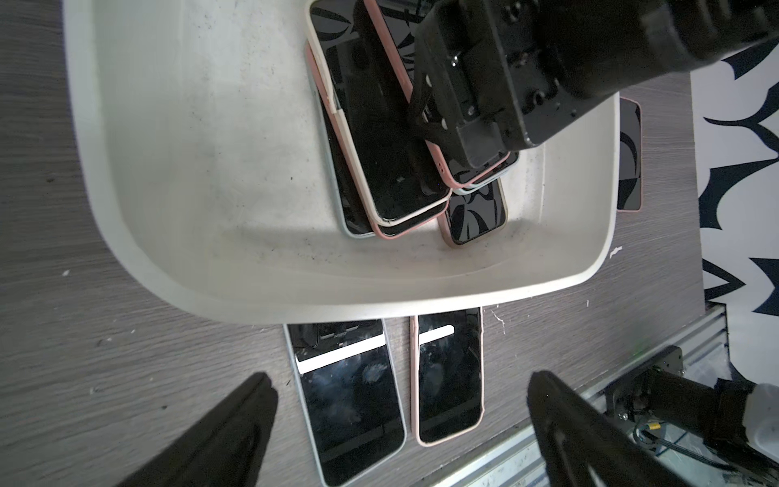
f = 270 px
Next target the pink-cased phone @ [415, 406]: what gripper-frame move gets the fingertips there?
Shift 0.019 metres right, 0.147 metres down and 0.089 metres forward.
